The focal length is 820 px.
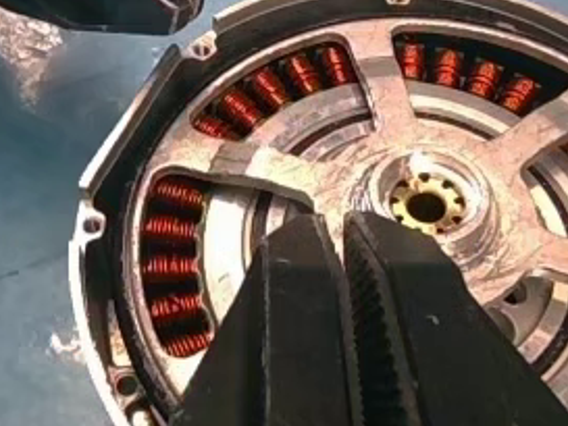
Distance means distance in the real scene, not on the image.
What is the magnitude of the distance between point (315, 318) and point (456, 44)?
0.225 feet

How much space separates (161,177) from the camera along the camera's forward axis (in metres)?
0.109

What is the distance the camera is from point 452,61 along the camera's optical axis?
0.424ft

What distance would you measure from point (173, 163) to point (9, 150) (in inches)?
2.12

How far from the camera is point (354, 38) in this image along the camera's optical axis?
0.400 feet

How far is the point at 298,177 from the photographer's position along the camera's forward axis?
108 millimetres

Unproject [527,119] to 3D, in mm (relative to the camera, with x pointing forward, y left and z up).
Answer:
(121, -36, 14)

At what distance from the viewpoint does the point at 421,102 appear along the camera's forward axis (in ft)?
0.411

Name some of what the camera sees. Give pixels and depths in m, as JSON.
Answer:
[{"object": "spoked rotor", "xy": [429, 206], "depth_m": 0.108}]

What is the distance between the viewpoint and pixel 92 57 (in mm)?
159

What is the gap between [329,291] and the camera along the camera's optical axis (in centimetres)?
8.1

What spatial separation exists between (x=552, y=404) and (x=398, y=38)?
0.240 ft

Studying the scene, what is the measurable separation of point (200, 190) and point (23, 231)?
46 millimetres

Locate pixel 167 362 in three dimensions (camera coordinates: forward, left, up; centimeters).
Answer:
(9.9, 1.4, -1.8)

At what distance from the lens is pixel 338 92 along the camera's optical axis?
4.68 inches

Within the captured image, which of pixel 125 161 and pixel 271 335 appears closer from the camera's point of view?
pixel 271 335

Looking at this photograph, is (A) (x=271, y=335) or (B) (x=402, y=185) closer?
(A) (x=271, y=335)

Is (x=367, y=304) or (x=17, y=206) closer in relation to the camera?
(x=367, y=304)
